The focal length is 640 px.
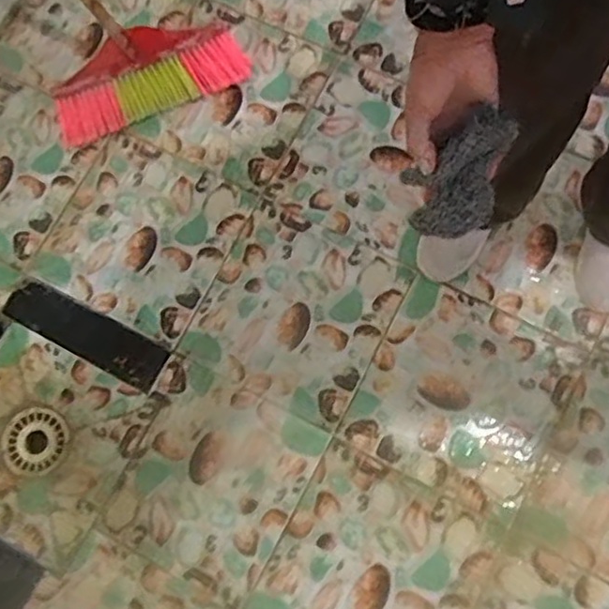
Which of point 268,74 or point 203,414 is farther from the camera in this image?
point 268,74

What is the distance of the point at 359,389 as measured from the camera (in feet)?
3.311

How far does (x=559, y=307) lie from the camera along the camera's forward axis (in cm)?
99.3

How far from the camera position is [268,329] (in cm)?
105.0

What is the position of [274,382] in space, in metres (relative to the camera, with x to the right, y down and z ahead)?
(-0.047, 0.125, 1.030)

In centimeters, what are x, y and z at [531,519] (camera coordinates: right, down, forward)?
(33.7, 31.9, 92.4)

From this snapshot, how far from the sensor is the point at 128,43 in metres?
1.074

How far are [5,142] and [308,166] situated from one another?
1.788 feet

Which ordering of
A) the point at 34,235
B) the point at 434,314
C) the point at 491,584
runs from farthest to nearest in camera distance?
1. the point at 34,235
2. the point at 434,314
3. the point at 491,584

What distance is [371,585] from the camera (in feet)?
3.048

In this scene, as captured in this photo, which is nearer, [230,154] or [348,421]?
[348,421]

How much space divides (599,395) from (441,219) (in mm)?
562

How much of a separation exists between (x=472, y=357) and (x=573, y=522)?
0.285 m

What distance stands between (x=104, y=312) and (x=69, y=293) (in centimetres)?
7.1

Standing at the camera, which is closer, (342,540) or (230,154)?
(342,540)

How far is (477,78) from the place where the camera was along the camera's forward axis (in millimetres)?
497

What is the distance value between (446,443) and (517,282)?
11.00 inches

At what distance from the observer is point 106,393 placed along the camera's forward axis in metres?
1.055

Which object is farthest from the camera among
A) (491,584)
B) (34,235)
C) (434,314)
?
(34,235)

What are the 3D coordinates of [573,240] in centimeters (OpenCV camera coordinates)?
(43.8, -10.4, 101.7)

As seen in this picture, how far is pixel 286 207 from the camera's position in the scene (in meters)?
1.099

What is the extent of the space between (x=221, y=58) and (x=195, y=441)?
2.118ft

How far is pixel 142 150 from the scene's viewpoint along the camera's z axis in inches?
45.10
